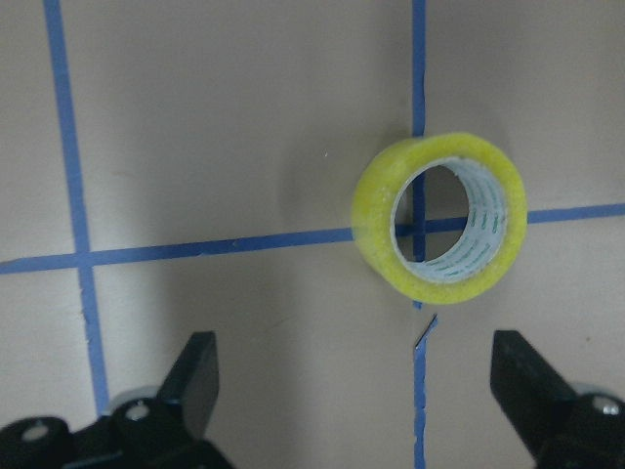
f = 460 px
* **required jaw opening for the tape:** 117 millimetres
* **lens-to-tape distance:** 318 millimetres
